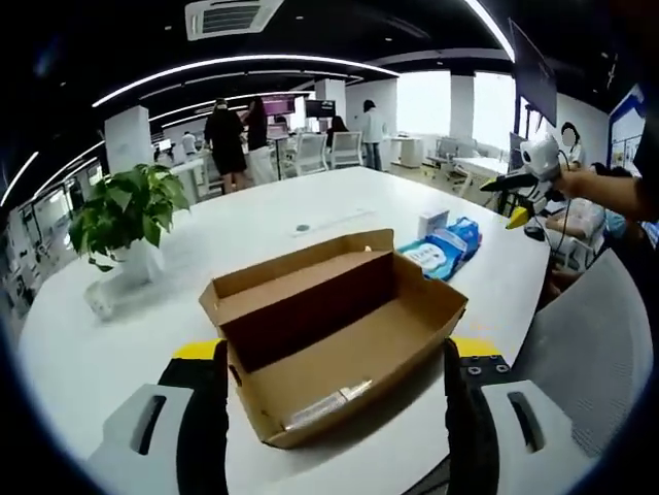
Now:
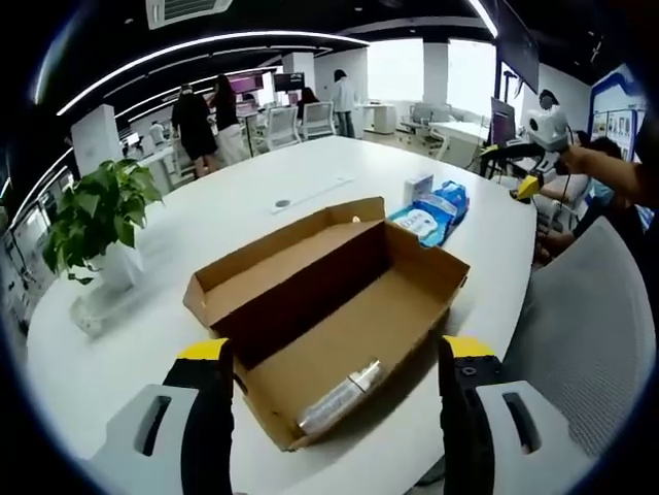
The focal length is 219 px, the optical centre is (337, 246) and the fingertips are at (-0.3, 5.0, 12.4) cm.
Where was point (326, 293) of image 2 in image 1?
[331, 313]
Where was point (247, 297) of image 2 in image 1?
[258, 305]
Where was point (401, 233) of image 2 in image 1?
[406, 264]
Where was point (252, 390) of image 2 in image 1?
[248, 387]
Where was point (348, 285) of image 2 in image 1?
[353, 308]
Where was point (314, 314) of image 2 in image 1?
[318, 330]
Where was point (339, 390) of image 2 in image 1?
[328, 400]
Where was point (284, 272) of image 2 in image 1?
[295, 288]
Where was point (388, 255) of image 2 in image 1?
[394, 285]
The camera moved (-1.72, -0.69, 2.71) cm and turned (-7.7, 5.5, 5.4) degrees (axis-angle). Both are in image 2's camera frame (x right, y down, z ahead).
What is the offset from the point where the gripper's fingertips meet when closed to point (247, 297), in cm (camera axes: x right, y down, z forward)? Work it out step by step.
In image 1: (258, 305)
Lens distortion: too large to triangulate
Depth by eye ≈ 23.4 cm
Right of the camera ≈ -10.4 cm
Down from the camera ≈ 6.0 cm
Offset = (right, down, depth) - fingertips = (-10.4, 6.0, 23.4) - (-0.3, 5.0, 12.4) = (-10.1, 1.0, 11.0) cm
If I closed now, would that point be between the fingertips? no
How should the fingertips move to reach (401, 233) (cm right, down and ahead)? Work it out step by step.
In image 1: (406, 264)
Lens distortion: too large to triangulate
Depth by eye ≈ 31.5 cm
Right of the camera ≈ 9.5 cm
Down from the camera ≈ -1.9 cm
Offset = (right, down, depth) - fingertips = (9.5, -1.9, 31.5) - (-0.3, 5.0, 12.4) = (9.8, -6.9, 19.1) cm
If I closed now, would that point be between the fingertips? no
